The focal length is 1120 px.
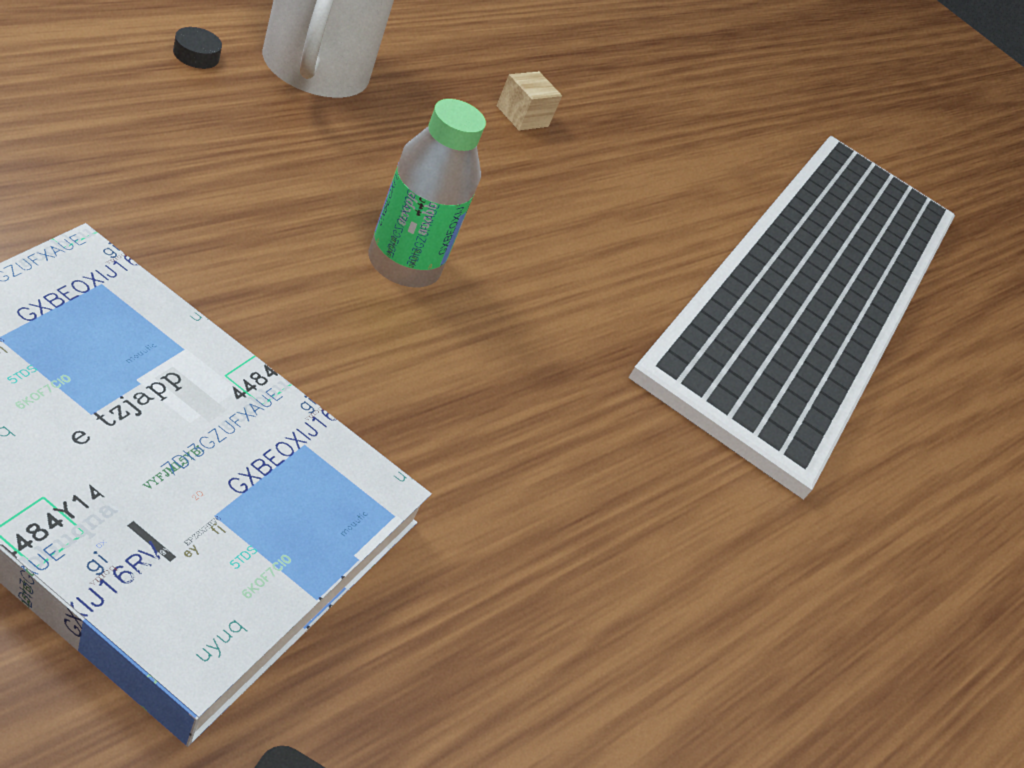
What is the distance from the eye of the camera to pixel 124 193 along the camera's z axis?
65.8cm

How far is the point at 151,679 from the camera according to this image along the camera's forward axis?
442 mm

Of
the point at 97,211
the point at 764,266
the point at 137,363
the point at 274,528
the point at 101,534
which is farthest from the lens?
the point at 764,266

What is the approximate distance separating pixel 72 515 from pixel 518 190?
1.395 ft

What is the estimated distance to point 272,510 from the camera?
51.4 centimetres

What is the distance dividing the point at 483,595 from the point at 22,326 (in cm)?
25.7

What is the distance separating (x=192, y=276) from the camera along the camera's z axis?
63.2 centimetres

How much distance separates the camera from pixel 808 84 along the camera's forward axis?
1.100 m

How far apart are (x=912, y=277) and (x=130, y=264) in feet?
1.964

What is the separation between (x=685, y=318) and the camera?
2.443 feet

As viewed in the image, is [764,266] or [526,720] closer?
[526,720]

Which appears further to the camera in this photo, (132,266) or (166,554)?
(132,266)

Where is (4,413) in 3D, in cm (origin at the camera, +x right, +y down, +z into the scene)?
(-22.6, 1.3, 49.9)

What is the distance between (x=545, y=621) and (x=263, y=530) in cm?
14.8

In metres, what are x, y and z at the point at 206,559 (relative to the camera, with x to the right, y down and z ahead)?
(-0.132, 0.076, 0.485)

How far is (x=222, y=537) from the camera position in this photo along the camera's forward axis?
49.5 centimetres

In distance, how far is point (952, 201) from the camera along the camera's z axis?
1036mm

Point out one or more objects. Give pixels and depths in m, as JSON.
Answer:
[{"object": "cap", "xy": [197, 47], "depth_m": 0.761}, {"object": "bottle", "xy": [429, 197], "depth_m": 0.642}]
